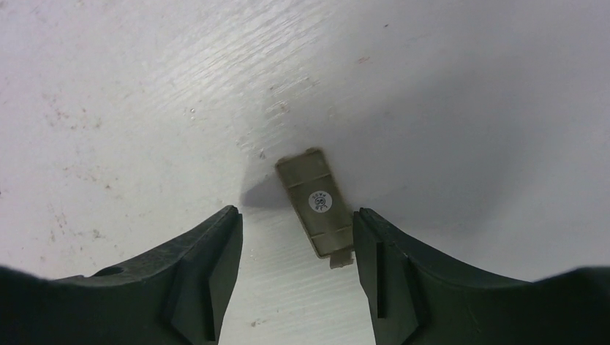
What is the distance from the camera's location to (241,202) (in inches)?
6.17

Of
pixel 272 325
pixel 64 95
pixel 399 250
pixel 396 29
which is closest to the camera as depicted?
pixel 399 250

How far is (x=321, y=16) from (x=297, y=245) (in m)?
0.11

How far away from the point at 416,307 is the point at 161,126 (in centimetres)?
12.9

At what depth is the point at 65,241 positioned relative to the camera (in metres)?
0.18

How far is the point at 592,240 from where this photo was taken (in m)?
0.14

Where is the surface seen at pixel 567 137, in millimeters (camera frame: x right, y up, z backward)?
(103, 14, -124)

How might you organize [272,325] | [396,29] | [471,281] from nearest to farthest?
[471,281]
[396,29]
[272,325]

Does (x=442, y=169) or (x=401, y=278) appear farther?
(x=442, y=169)

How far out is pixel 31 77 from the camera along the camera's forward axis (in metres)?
0.15

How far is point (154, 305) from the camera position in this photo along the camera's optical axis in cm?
6.2

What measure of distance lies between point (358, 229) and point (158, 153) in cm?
10.1

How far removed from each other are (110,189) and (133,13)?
0.291 feet

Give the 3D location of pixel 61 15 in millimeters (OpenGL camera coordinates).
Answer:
(-103, 67, -133)

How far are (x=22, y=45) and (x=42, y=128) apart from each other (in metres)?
0.04

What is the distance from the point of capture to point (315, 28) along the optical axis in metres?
0.12

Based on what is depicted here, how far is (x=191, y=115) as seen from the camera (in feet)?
0.47

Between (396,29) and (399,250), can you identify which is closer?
(399,250)

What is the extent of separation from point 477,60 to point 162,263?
0.13 meters

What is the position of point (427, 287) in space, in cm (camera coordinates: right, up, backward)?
(2.5, -2.4, -6.5)

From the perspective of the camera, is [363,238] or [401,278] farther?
[363,238]

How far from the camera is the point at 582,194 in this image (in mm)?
132

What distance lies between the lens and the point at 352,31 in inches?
4.73
